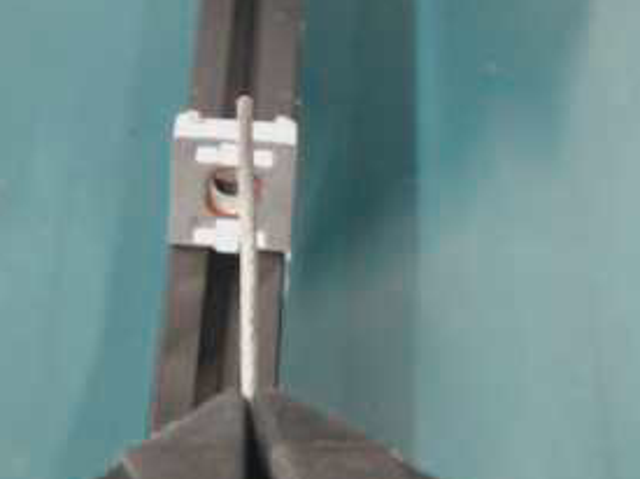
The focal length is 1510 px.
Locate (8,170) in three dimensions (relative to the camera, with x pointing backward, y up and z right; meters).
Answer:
(-0.309, 0.014, -0.064)

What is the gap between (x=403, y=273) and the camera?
0.302 meters

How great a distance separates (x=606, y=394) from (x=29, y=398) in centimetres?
10.8

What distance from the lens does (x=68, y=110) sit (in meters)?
0.321

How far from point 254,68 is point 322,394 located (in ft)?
0.202

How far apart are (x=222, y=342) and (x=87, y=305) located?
0.170 ft

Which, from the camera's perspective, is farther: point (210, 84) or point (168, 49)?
point (168, 49)

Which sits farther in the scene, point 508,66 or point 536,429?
point 508,66

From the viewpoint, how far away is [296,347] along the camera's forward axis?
288mm

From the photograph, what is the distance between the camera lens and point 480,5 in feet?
1.160

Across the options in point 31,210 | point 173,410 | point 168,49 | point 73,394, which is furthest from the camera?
point 168,49

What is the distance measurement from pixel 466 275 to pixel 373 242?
2.0 cm

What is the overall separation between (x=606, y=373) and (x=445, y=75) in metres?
0.082

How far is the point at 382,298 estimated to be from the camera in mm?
297

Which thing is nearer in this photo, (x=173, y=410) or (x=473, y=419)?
(x=173, y=410)

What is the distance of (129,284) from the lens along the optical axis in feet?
0.962

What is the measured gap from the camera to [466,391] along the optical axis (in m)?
0.285

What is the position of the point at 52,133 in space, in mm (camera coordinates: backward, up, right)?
(-317, 22, -56)

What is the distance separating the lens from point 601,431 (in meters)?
0.282

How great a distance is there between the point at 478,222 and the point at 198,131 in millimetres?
95

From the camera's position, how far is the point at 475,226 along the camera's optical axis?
0.311 meters

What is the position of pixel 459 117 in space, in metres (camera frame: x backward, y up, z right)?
(-0.331, 0.026, 0.030)

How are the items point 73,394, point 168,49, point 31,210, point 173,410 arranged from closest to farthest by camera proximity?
point 173,410 < point 73,394 < point 31,210 < point 168,49
